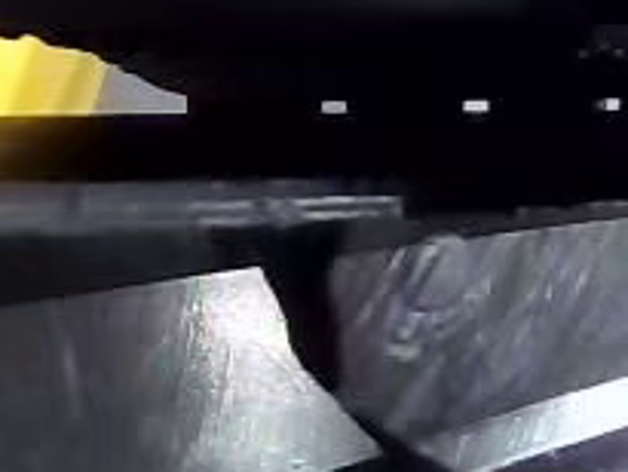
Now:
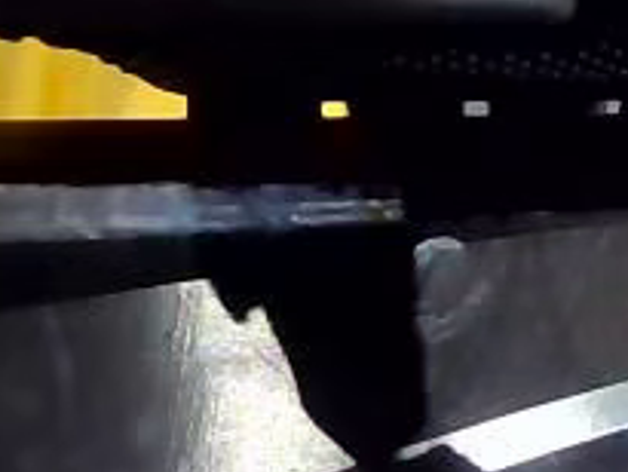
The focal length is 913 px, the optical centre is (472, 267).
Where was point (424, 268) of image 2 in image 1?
moved
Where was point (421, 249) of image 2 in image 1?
moved
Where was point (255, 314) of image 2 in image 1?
moved
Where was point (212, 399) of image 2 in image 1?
moved
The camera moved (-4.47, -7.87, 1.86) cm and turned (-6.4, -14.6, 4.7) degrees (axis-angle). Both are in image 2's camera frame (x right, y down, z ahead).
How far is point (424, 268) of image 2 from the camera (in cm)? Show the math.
Same point in image 1: it moved, so can't triangulate
Depth by eye ~ 8.7 cm
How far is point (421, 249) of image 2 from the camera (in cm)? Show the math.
Same point in image 1: it moved, so can't triangulate
Depth by eye ~ 8.7 cm
